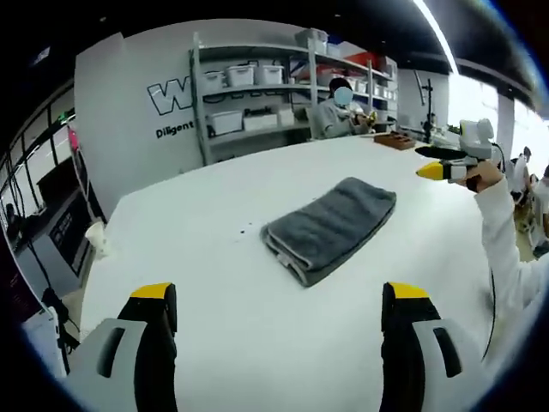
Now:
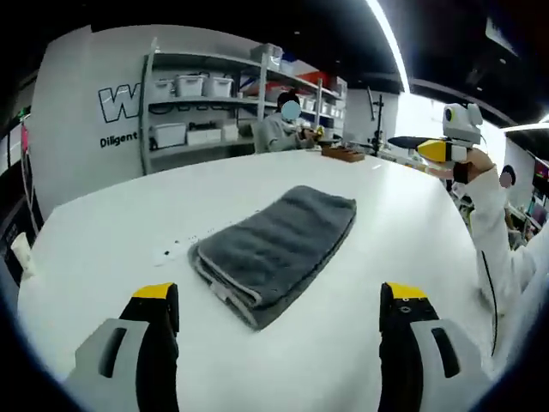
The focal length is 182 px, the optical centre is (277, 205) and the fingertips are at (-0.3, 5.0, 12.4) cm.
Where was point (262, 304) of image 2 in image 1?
[313, 268]
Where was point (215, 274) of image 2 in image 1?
[281, 247]
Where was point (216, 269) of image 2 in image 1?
[282, 244]
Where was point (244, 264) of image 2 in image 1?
[302, 241]
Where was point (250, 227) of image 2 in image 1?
[308, 213]
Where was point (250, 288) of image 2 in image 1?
[305, 258]
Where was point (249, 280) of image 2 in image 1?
[305, 252]
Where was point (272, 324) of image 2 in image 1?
[317, 284]
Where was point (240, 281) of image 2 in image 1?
[298, 253]
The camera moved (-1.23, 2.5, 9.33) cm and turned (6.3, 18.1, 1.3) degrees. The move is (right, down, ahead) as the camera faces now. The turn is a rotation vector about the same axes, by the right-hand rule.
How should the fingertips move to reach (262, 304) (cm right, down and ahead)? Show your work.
Match in image 1: (313, 268)
Lens distortion: too large to triangulate
Depth by eye: about 17.8 cm
Right of the camera: about -1.6 cm
Down from the camera: about 10.8 cm
Offset = (right, down, depth) - fingertips = (-1.6, 10.8, 17.8) - (-0.3, 5.0, 12.4) = (-1.3, 5.8, 5.4) cm
Between the fingers? no
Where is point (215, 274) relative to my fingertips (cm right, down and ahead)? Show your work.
Match in image 1: (281, 247)
Lens distortion: small
With the camera's turn undone = (281, 247) rotated by (-6.3, -18.1, -1.3) degrees = (222, 272)
Parallax in x = 222 - 215 = 7 px, too small to triangulate
Depth by eye: about 22.3 cm
Right of the camera: about -8.3 cm
Down from the camera: about 9.2 cm
Offset = (right, down, depth) - fingertips = (-8.3, 9.2, 22.3) - (-0.3, 5.0, 12.4) = (-8.0, 4.2, 9.9) cm
Between the fingers? no
